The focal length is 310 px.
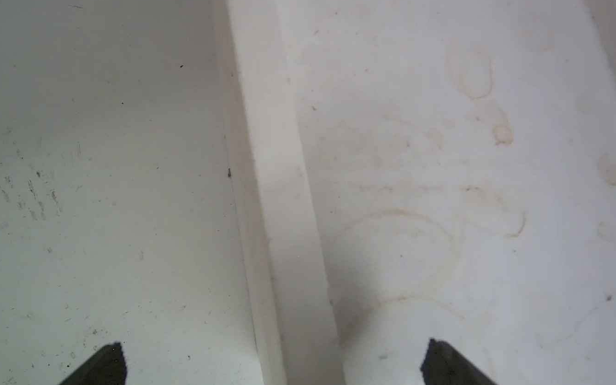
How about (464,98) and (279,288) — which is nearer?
(279,288)

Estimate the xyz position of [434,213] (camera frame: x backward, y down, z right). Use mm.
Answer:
(-129, 8, 49)

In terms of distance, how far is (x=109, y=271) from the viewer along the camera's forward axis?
30.9cm

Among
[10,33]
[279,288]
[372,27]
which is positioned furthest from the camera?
[10,33]

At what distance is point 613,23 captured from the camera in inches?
6.47

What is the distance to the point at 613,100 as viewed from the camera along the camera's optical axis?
0.159 m

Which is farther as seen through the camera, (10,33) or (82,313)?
(10,33)

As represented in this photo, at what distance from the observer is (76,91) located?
1.069ft

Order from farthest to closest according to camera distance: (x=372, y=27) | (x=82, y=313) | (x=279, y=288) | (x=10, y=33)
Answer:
1. (x=10, y=33)
2. (x=82, y=313)
3. (x=372, y=27)
4. (x=279, y=288)

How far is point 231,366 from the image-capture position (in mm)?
325

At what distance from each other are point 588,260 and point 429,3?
122mm

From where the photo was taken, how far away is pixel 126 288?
310mm

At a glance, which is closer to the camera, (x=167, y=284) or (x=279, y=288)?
(x=279, y=288)

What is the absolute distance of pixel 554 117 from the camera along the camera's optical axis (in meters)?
0.150

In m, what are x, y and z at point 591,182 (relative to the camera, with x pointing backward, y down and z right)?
(-0.149, -0.004, 0.122)

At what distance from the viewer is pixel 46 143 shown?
1.021ft

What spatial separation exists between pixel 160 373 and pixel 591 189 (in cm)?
36.2

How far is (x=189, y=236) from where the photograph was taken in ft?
1.091

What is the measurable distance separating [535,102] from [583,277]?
0.072 m

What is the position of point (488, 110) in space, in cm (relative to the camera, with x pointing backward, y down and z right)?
(-14.2, -3.3, 7.7)

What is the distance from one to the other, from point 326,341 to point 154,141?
0.330 meters

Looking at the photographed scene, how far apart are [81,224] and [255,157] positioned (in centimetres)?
32.7

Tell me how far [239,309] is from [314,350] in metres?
0.283
